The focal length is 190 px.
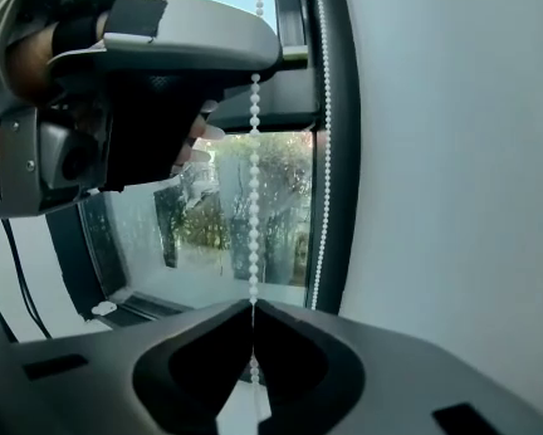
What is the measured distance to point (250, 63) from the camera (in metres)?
0.065

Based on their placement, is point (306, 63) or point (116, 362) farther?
point (306, 63)

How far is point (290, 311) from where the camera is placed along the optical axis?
0.091 m

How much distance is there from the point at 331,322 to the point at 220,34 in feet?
0.420

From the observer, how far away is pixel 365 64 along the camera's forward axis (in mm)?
145

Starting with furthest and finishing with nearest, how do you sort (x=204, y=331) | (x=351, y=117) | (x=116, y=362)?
1. (x=351, y=117)
2. (x=204, y=331)
3. (x=116, y=362)

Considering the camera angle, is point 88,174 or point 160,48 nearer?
point 160,48

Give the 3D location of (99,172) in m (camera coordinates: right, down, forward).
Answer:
(-0.098, -0.025, 0.083)

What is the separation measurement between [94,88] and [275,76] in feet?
0.729

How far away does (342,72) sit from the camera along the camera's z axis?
156mm

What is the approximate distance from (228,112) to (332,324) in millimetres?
267

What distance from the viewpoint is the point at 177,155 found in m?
0.096

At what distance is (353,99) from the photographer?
0.162m

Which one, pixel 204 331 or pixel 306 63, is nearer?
pixel 204 331

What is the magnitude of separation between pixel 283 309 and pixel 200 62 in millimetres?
119

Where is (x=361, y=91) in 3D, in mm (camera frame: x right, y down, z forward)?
(90, -121, 156)

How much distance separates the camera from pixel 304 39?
18.2 centimetres

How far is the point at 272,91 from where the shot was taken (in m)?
0.222

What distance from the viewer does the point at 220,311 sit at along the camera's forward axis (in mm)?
89

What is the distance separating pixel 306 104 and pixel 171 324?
0.847ft

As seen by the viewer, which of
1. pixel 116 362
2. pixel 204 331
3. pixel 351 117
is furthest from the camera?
pixel 351 117

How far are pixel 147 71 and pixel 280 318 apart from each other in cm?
12.3

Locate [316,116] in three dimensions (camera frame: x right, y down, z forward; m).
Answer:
(0.060, -0.131, 0.228)
